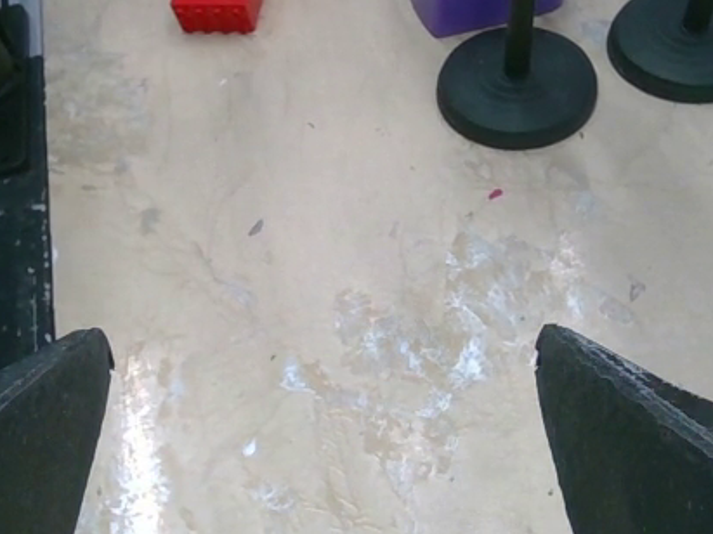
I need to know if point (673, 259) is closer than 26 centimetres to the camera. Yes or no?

no

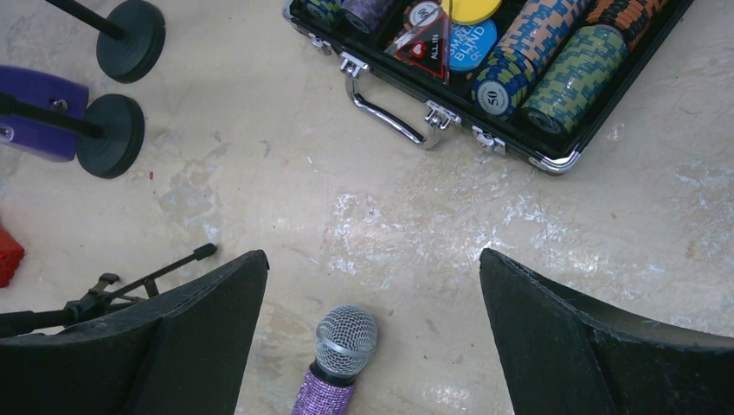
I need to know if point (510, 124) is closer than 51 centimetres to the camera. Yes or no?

yes

